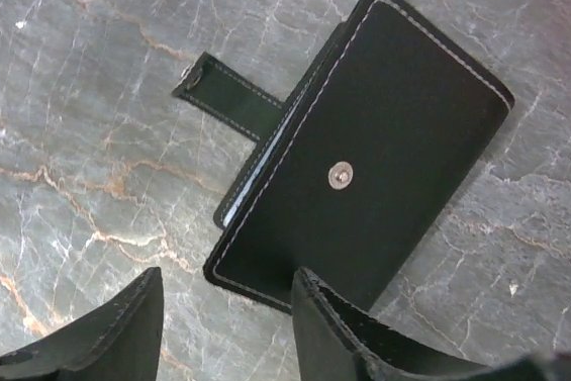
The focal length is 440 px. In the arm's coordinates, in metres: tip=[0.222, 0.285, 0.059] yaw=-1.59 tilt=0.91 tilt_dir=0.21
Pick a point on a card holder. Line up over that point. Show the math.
Card holder: pixel (361, 176)
Going straight down, the gripper lands at: (227, 275)
Gap right in the image ≈ 0.044 m
Gap up in the image ≈ 0.034 m
Image right, in the arm's axes = (cos(yaw), sin(yaw)) = (cos(-1.59), sin(-1.59)) = (-0.019, -1.000)
Image up, in the arm's axes = (-sin(yaw), cos(yaw)) = (1.000, -0.019)
Move = gap right · image right + gap up · image up = 0.044 · (-0.019, -1.000) + 0.034 · (1.000, -0.019) = (0.033, -0.045) m
Goal = tip + move = (0.222, 0.285) + (0.033, -0.045) = (0.255, 0.240) m
Distance to move = √(0.033² + (-0.045)²) = 0.056 m
Lined up before moving (within 0.02 m)? 0.056 ≥ 0.02, so no
